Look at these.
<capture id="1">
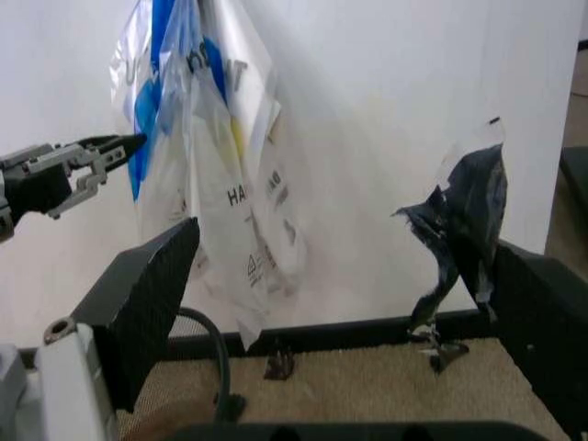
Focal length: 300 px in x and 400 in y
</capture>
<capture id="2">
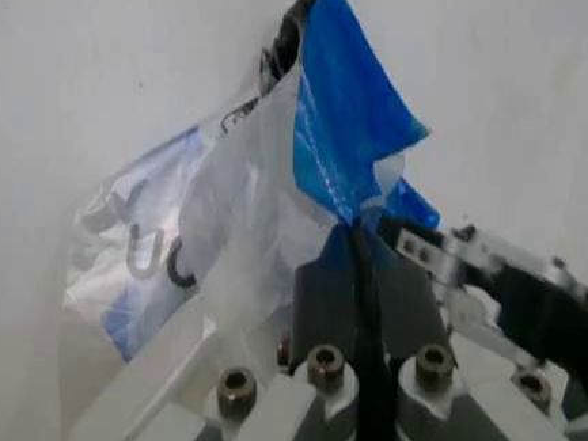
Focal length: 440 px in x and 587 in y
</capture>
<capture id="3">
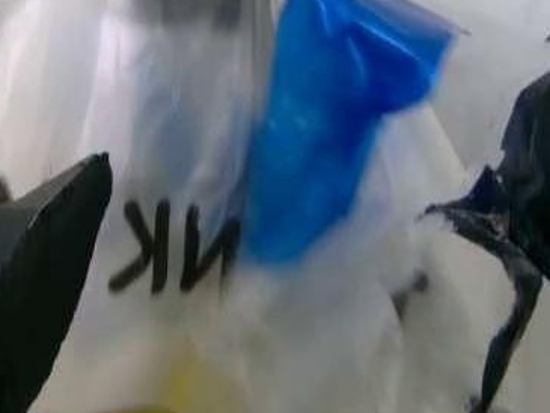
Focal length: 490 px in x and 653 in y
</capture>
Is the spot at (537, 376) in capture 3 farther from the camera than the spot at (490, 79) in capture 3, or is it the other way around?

spot at (537, 376) in capture 3

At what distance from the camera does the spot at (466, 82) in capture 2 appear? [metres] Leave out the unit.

0.453

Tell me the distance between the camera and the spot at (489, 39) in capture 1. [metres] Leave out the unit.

0.417

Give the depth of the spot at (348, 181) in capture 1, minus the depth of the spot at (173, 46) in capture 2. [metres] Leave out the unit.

0.166

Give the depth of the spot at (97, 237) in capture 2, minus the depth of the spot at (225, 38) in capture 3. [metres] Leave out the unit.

0.099

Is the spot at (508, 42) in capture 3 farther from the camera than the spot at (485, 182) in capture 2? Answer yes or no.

No.

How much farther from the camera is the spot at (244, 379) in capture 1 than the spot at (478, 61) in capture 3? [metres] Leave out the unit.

0.391

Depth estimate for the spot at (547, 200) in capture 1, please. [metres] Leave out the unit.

0.480

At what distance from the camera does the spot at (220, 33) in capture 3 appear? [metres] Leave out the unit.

0.226

